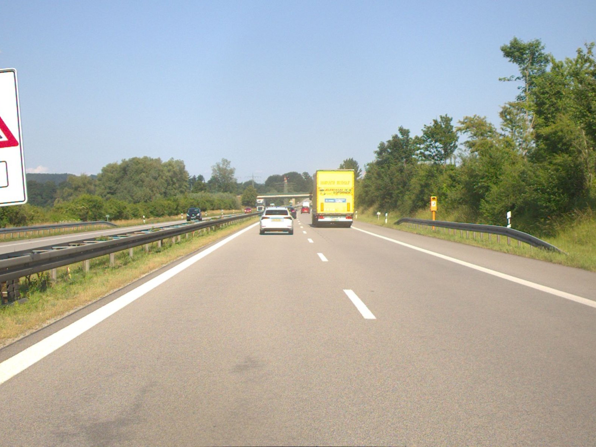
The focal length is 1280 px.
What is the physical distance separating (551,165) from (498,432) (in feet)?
160

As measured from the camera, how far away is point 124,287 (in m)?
22.9

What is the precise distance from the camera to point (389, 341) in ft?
46.0

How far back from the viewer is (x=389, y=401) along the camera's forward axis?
977 cm

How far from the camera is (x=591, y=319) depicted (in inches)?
665

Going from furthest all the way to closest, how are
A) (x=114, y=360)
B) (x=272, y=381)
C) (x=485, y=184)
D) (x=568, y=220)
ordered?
(x=485, y=184) > (x=568, y=220) > (x=114, y=360) > (x=272, y=381)

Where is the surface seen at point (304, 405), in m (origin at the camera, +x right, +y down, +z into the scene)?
(0.05, 1.34, 9.45)

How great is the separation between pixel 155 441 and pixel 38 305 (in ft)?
34.4

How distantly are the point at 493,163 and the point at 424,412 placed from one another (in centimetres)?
7162

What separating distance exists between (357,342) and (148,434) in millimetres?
5772

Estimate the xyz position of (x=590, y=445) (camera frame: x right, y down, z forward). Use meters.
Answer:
(1.85, 1.39, 8.05)

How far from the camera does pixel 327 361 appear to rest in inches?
484

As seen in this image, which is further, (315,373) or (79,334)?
(79,334)

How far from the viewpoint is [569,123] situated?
2158 inches

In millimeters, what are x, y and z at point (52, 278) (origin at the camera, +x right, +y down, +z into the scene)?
(-4343, 964, 22572)

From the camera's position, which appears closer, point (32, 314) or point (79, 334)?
point (79, 334)

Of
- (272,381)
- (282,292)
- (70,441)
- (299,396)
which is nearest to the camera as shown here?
(70,441)

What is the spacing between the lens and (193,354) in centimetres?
1268

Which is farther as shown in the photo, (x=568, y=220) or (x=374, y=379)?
(x=568, y=220)

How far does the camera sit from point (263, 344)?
45.0 feet

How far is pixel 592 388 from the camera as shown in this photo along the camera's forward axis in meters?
10.5

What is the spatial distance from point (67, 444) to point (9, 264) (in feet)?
34.5

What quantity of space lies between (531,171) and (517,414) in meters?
61.4
